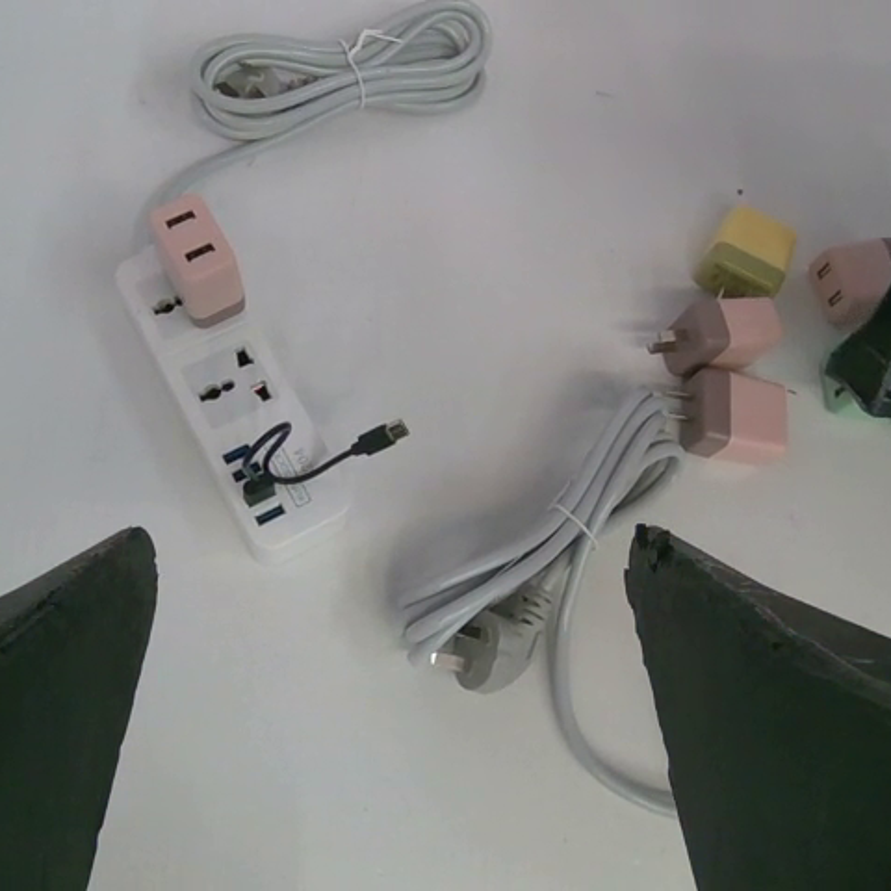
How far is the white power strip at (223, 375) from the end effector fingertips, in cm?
23.4 centimeters in a straight line.
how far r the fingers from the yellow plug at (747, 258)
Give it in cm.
It's 35.6 centimeters.
